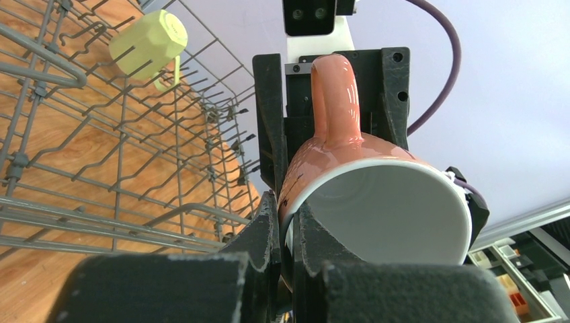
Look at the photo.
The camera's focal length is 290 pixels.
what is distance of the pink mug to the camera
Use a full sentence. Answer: The pink mug sits 0.157 m from the camera.
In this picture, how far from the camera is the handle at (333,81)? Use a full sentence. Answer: The distance between the camera and the handle at (333,81) comes out to 0.120 m.
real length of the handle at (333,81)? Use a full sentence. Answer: The length of the handle at (333,81) is about 0.039 m.
